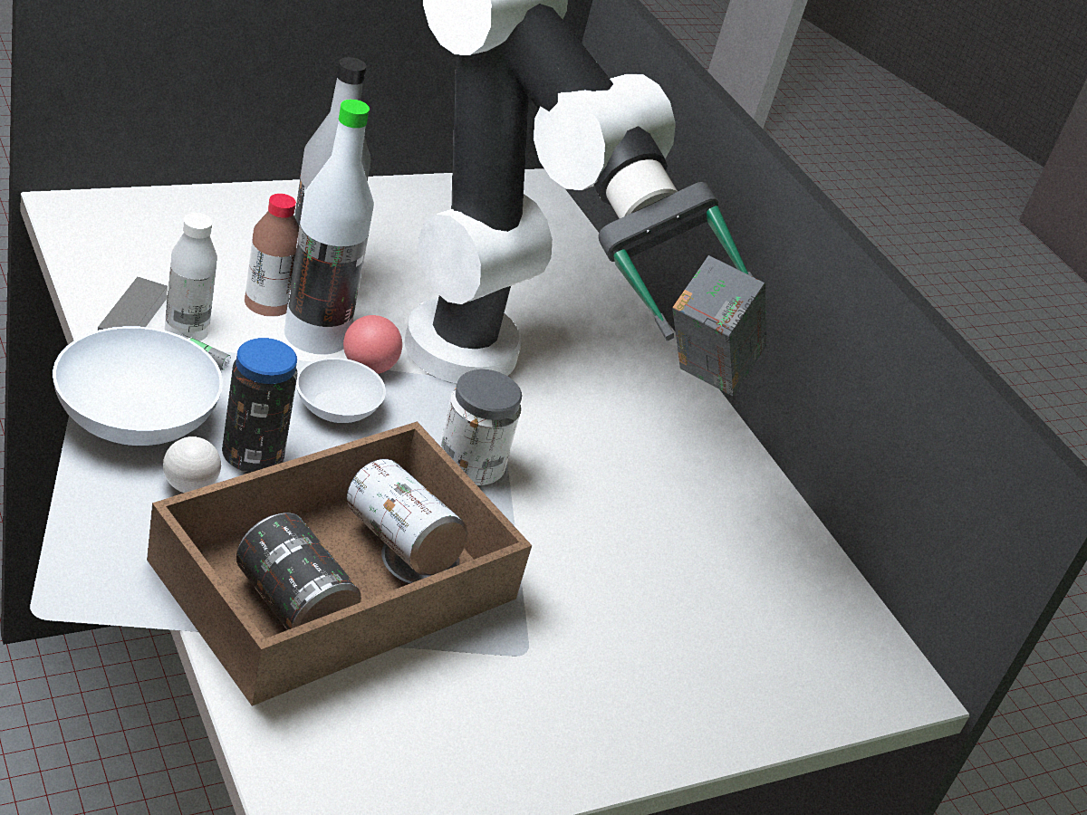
### Depth estimate for point (282, 661), please. Measure in centimetres. Digits only.
140

### how far apart the jar at (482, 424) and point (1050, 635)
Measure in centimetres. Digits only.
173

### The ball at (373, 342) closer than the can at (407, 517)? Yes or no?
No

### the depth at the jar at (482, 424)? Measure in centimetres. Digits only.
165

### What depth would a depth sensor at the camera report for point (294, 523)? Measure in centimetres. Digits only.
150

### Compute the norm of the vector from the ball at (373, 342) to the bottle at (273, 258). Measure in centimetres. Digits only.
16

